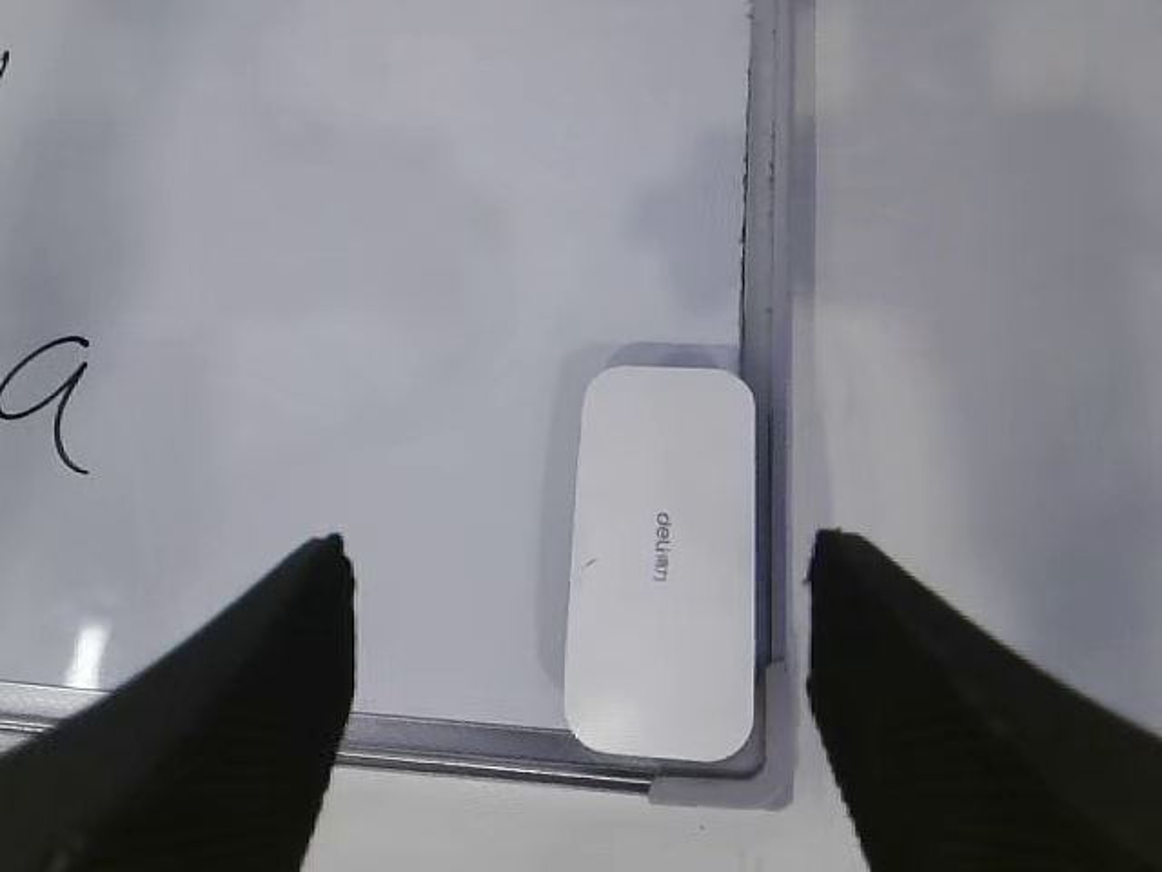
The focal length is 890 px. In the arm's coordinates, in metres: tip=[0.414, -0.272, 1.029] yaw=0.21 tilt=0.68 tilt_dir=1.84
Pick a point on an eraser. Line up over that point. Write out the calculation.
Eraser: at (659, 562)
Going straight down, the gripper lands at: (593, 615)
Gap right in the picture ≈ 0.023 m
Gap up in the picture ≈ 0.017 m
Picture right, in the arm's axes = (cos(yaw), sin(yaw)) = (cos(0.21), sin(0.21)) = (0.978, 0.208)
Picture up, in the arm's axes = (-sin(yaw), cos(yaw)) = (-0.208, 0.978)
Move = gap right * picture right + gap up * picture up = 0.023 * (0.978, 0.208) + 0.017 * (-0.208, 0.978) = (0.019, 0.021) m
New position = tip + move = (0.414, -0.272) + (0.019, 0.021) = (0.433, -0.251) m
Distance to move = sqrt(0.019^2 + 0.021^2) = 0.028 m
Lined up to begin with (within 0.02 m)? 0.028 >= 0.02, so no
